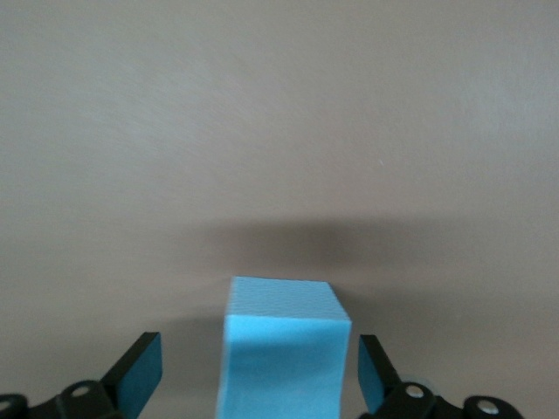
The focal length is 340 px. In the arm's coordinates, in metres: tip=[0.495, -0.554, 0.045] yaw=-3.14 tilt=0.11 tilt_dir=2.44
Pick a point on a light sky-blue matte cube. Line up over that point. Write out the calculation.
Light sky-blue matte cube: pixel (281, 350)
Going straight down, the gripper lands at: (260, 341)
Offset right in the image ≈ 0.009 m
Offset up in the image ≈ 0.003 m
Image right, in the arm's axes = (cos(yaw), sin(yaw)) = (cos(-3.14), sin(-3.14)) = (-1.000, -0.002)
Image up, in the arm's axes = (-sin(yaw), cos(yaw)) = (0.002, -1.000)
Move = offset right · image right + offset up · image up = 0.009 · (-1.000, -0.002) + 0.003 · (0.002, -1.000) = (-0.009, -0.003) m
Target = tip + move = (0.495, -0.554) + (-0.009, -0.003) = (0.486, -0.557) m
Length of the move = √((-0.009)² + (-0.003)²) = 0.009 m
Lined up to begin with (within 0.02 m)? 0.009 < 0.02, so yes
